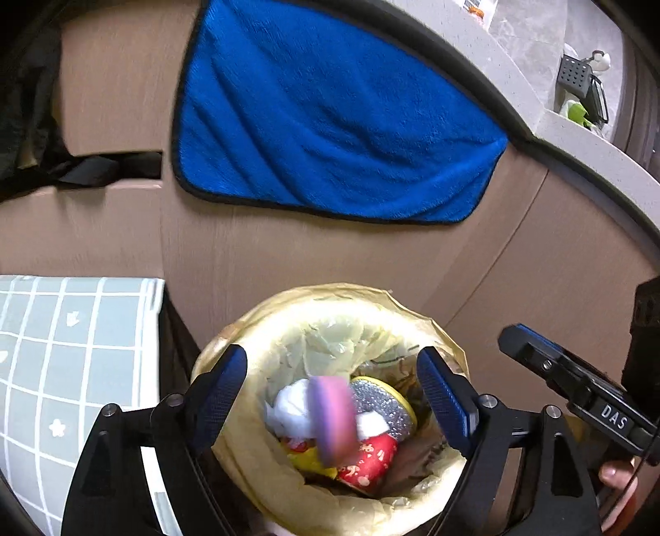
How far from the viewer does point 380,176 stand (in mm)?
222

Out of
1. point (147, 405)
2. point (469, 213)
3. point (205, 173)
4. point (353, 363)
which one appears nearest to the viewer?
point (147, 405)

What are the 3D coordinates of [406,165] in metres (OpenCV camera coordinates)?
(0.074, -0.110, 0.222)

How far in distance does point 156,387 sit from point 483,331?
1.375 feet

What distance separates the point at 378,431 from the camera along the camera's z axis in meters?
0.25

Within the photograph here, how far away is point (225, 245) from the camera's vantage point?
8.71 inches

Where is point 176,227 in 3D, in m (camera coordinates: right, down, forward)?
(-0.134, -0.044, 0.188)

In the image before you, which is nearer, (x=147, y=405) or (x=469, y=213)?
(x=147, y=405)

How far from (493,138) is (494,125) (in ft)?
0.06

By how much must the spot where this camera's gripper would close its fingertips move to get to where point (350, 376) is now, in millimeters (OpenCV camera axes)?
(23, 83, 160)

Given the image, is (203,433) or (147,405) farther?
(147,405)

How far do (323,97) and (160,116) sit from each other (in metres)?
0.12

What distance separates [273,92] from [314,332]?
20.9 cm

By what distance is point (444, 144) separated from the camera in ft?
0.71

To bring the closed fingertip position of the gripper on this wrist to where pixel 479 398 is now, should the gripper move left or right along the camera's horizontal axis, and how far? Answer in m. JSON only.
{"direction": "right", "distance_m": 0.053}

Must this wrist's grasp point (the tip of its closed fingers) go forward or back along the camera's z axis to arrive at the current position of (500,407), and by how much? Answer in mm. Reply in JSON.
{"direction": "back", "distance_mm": 66}

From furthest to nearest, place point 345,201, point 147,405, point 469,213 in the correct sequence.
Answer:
point 469,213
point 345,201
point 147,405

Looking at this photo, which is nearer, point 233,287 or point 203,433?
point 203,433

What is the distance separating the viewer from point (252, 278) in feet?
0.85

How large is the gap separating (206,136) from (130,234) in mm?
112

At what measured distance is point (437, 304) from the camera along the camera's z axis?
42.6 centimetres

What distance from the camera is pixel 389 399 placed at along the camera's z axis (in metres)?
0.26

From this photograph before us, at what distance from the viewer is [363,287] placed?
0.29 metres

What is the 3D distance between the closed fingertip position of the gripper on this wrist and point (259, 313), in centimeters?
10.4

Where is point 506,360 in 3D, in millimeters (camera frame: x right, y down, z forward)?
(264, 124, 300)

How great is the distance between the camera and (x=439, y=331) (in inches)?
11.22

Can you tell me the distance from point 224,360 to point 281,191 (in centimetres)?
14.7
